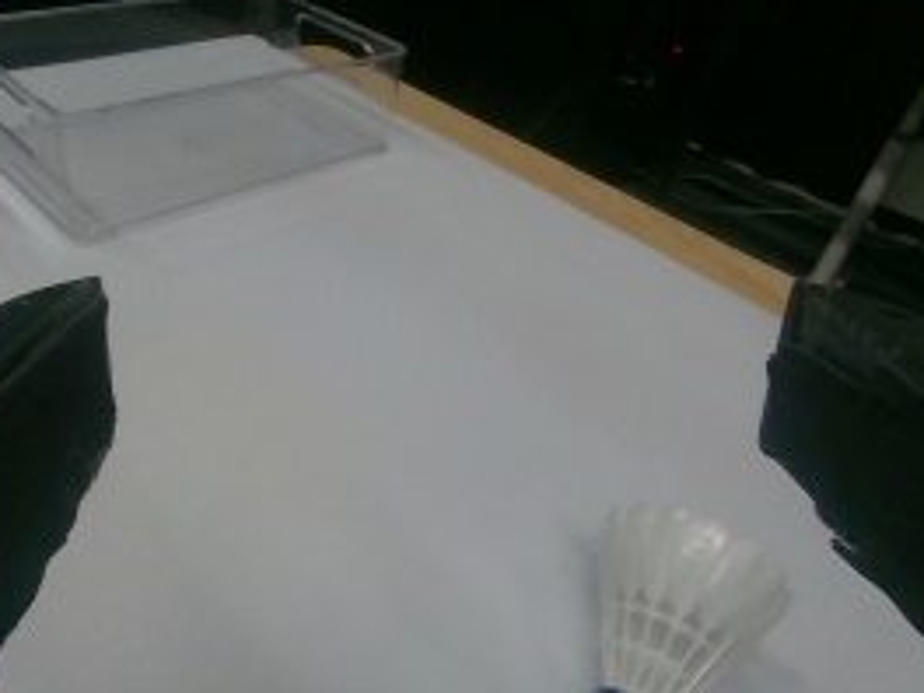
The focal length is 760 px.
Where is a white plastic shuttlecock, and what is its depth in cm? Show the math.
Position in the image: (691, 589)
Opposite edges: (600, 600), (789, 600)
Span in pixels = 789 - 600 = 189 px
Actual span ~ 5.8 cm
Distance from the camera = focal length * actual span / span in pixels = 760 * 5.8 / 189 = 23.3 cm
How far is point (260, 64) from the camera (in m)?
0.651
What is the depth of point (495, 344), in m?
0.398
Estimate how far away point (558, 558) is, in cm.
29.4
